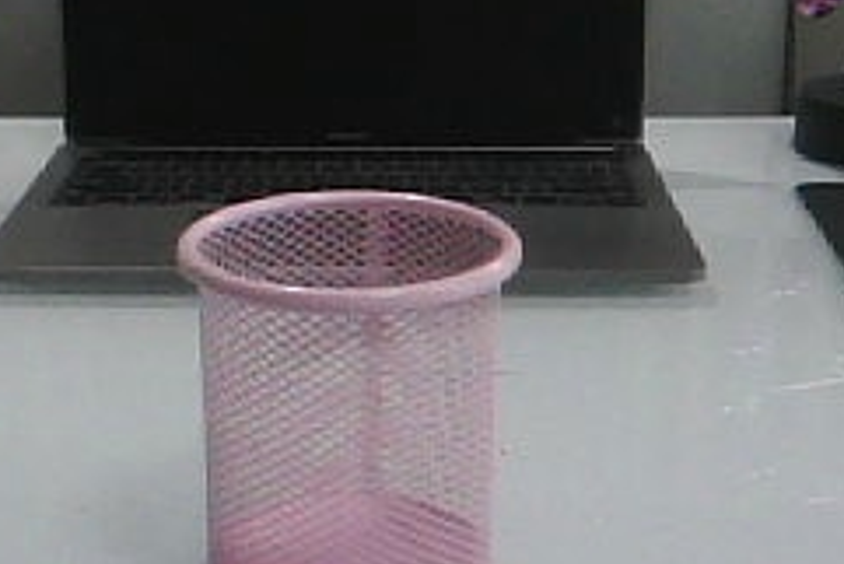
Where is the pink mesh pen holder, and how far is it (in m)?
(351, 338), 0.419 m
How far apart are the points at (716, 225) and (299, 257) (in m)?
0.363
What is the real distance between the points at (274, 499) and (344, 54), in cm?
49.7
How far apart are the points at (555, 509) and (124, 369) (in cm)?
19.3
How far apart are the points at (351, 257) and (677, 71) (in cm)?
69.1
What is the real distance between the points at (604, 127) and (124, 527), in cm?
45.3
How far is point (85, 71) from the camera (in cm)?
88.9
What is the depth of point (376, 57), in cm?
88.6
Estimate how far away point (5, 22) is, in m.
1.238
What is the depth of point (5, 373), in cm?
64.0
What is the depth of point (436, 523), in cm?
44.7
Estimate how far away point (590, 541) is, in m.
0.512
